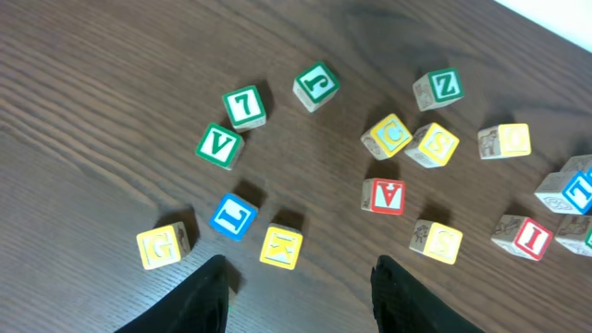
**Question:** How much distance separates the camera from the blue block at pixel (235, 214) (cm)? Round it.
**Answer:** Depth: 25 cm.

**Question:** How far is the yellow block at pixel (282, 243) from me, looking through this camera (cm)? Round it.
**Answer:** Around 25 cm.

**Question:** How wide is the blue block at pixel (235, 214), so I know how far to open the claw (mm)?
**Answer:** 31 mm wide.

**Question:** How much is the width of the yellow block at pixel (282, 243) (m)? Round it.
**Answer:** About 0.03 m across.

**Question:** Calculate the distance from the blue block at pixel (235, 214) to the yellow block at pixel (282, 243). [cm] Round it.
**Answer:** It comes to 5 cm.

